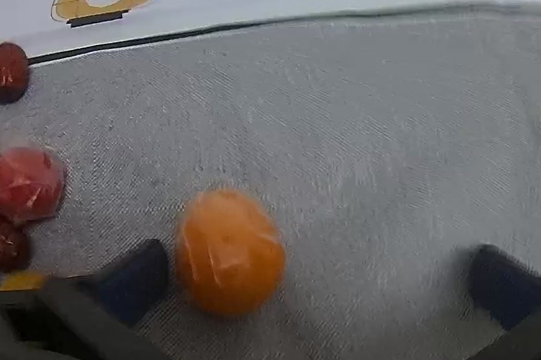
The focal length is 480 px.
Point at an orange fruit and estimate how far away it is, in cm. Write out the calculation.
Location: (230, 256)
Opposite edges: (176, 252), (284, 252)
Span in pixels = 284 - 176 = 108 px
True span: about 3.3 cm
Distance = focal length * true span / span in pixels = 480 * 3.3 / 108 = 14.7 cm
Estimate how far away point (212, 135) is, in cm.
18.8
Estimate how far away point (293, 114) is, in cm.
19.5
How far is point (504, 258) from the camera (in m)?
0.121
